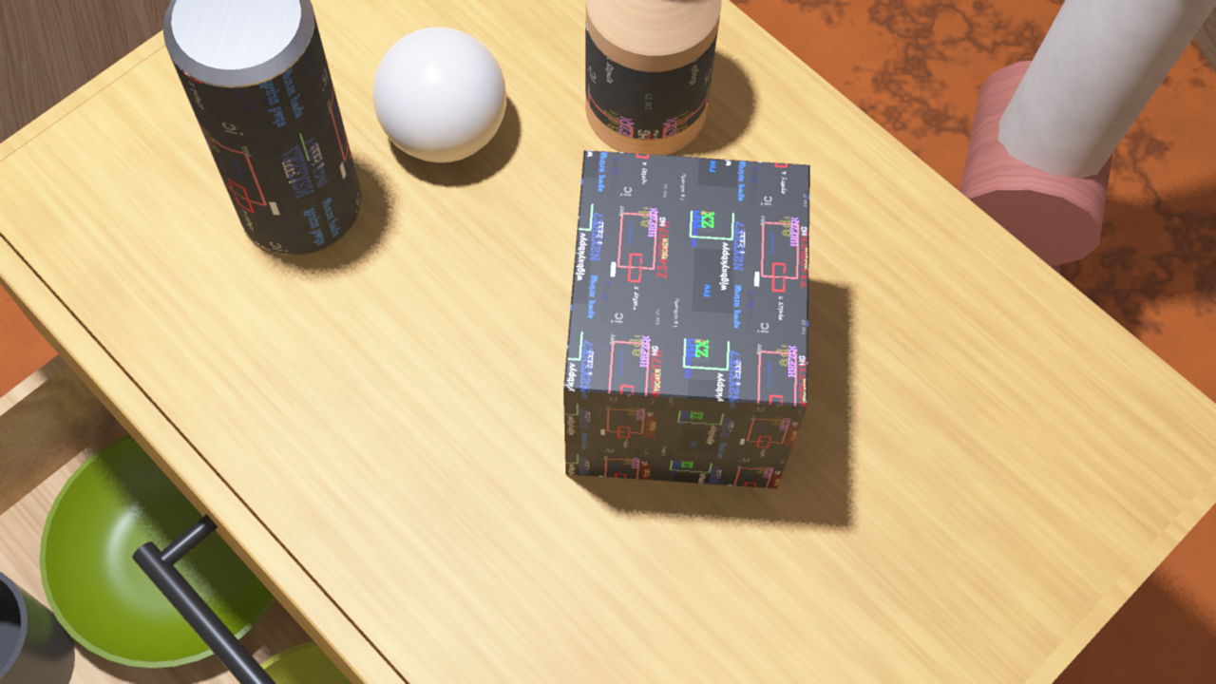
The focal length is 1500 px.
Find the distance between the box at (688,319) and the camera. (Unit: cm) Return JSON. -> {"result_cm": 53.0}
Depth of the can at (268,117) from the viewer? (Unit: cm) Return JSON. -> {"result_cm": 54.0}
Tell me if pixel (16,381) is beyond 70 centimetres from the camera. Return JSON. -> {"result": true}
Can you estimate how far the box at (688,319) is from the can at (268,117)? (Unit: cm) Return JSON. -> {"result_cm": 16.8}
